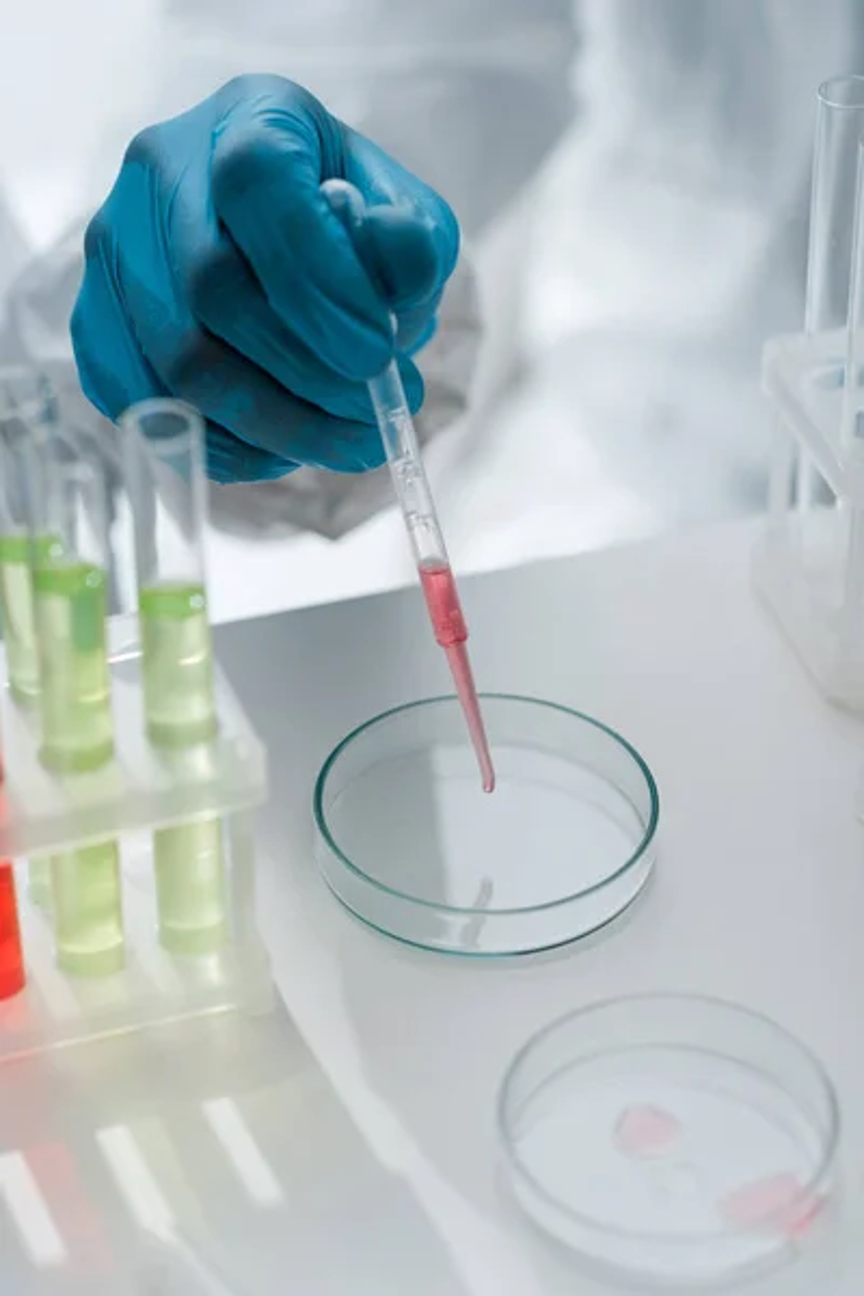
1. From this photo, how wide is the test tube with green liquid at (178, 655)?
16 millimeters
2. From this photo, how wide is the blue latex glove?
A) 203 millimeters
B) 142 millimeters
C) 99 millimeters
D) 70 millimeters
C) 99 millimeters
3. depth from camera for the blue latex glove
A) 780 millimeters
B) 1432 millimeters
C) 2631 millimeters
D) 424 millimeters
A) 780 millimeters
